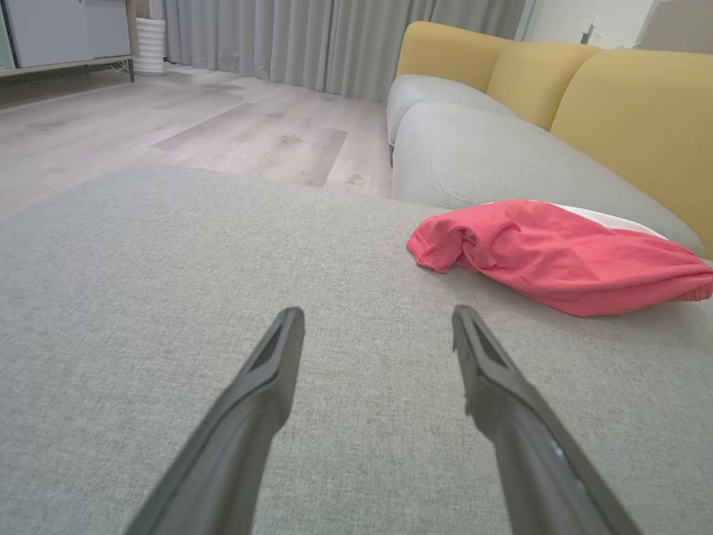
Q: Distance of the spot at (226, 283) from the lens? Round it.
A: The depth is 11 inches.
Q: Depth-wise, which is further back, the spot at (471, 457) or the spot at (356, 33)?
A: Farther: the spot at (356, 33)
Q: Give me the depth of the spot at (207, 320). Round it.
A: It's 9 inches away.
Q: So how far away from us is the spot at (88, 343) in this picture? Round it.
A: Estimated at 8 inches.
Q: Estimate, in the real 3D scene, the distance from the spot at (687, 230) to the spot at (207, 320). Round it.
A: Roughly 35 inches in a straight line.
